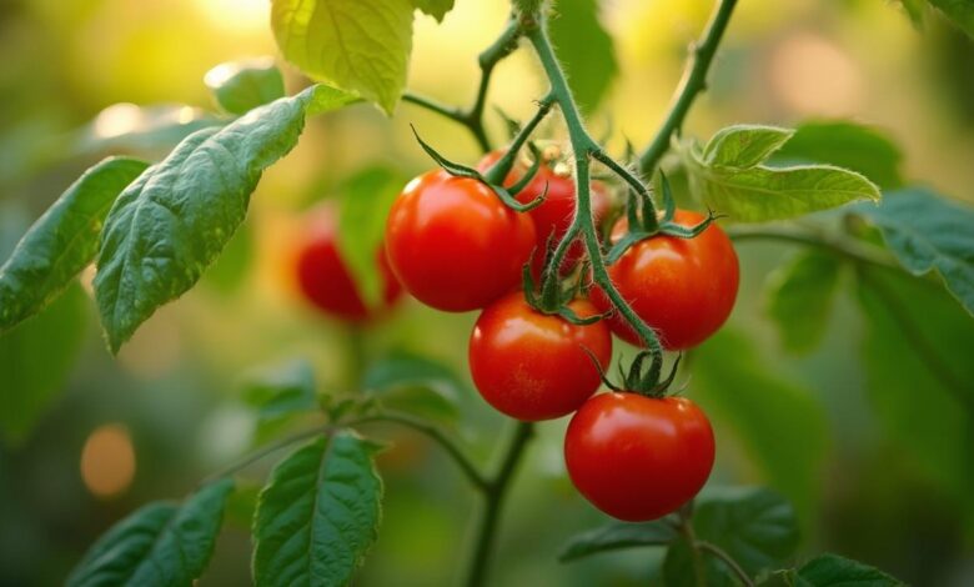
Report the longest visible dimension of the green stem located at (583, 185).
roughly 0.084 meters
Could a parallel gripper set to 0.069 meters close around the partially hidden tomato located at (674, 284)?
yes
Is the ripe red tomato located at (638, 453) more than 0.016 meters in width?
yes
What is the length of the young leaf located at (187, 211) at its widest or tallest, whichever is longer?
roughly 0.068 meters
